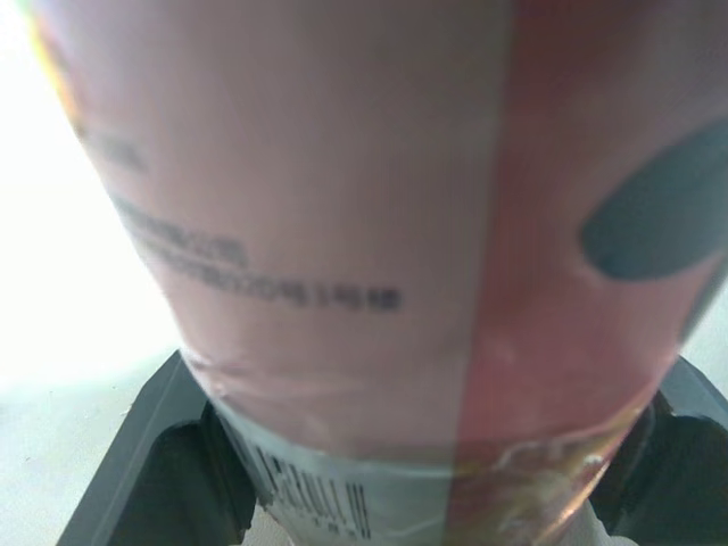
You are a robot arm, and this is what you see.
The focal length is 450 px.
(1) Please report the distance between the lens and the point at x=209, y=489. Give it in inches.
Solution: Looks like 2.5 in.
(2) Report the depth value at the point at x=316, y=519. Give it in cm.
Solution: I'd say 6.0 cm.
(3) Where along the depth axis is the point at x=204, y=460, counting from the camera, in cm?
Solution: Maybe 6.1 cm.
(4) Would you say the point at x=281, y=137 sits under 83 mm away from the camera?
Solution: Yes
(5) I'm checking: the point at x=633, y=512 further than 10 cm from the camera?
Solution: No
